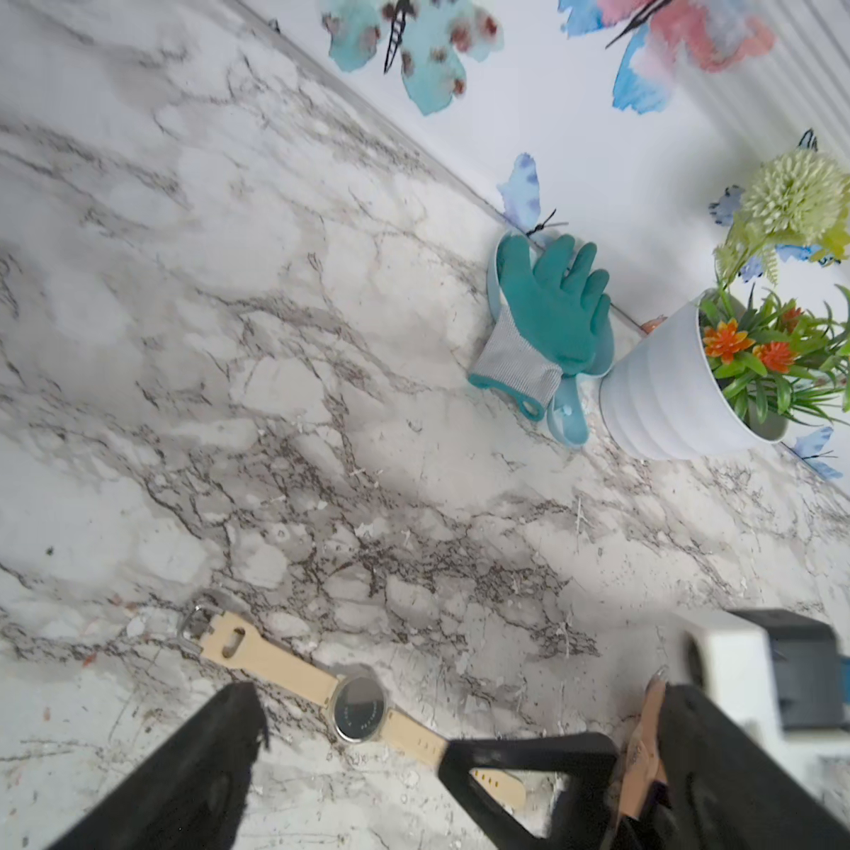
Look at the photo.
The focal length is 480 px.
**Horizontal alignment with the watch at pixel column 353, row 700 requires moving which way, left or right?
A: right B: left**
B

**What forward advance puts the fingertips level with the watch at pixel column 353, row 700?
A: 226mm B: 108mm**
B

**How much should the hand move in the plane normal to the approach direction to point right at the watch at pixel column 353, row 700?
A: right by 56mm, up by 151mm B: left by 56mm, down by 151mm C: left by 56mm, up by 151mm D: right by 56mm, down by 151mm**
B

